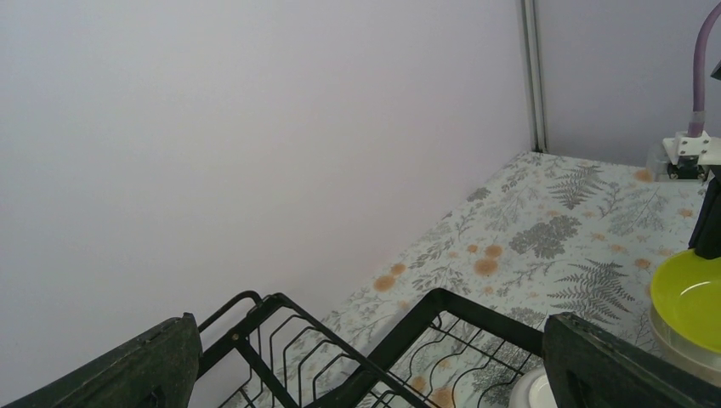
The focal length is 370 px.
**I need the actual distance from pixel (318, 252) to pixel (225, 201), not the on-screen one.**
That's roughly 0.179 m.

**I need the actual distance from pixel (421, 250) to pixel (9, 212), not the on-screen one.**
That's roughly 0.591 m.

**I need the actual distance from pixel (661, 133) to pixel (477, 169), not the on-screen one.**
That's roughly 0.346 m.

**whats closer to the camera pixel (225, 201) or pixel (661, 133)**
Pixel (225, 201) is in front.

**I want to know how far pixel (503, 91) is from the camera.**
I'd say 0.795 m.

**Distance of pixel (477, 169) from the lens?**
Roughly 0.809 m.

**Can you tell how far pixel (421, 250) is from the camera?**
That's 0.717 m.

